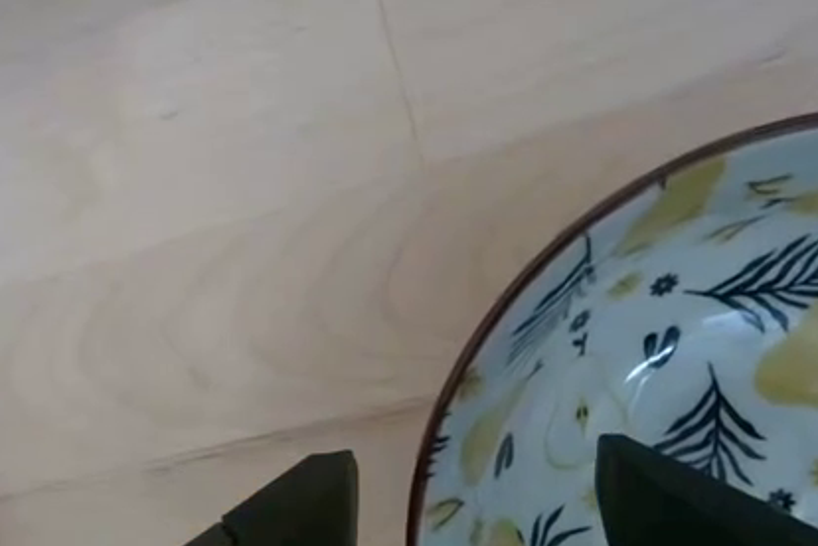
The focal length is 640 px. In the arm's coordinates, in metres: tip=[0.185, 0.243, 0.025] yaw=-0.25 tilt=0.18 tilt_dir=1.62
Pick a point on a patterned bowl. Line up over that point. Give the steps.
Patterned bowl: pixel (773, 319)
Spot straight below the gripper: (471, 458)
Gap right in the image ~ 0.058 m
Gap up in the image ~ 0.022 m
Image right, in the arm's axes = (cos(yaw), sin(yaw)) = (cos(-0.25), sin(-0.25)) = (0.969, -0.247)
Image up, in the arm's axes = (-sin(yaw), cos(yaw)) = (0.247, 0.969)
Move = gap right * image right + gap up * image up = 0.058 * (0.969, -0.247) + 0.022 * (0.247, 0.969) = (0.062, 0.007) m
Goal = tip + move = (0.185, 0.243) + (0.062, 0.007) = (0.247, 0.250) m
Length of the move = sqrt(0.062**2 + 0.007**2) = 0.062 m
Already lined up (within 0.02 m)? 0.062 >= 0.02, so no
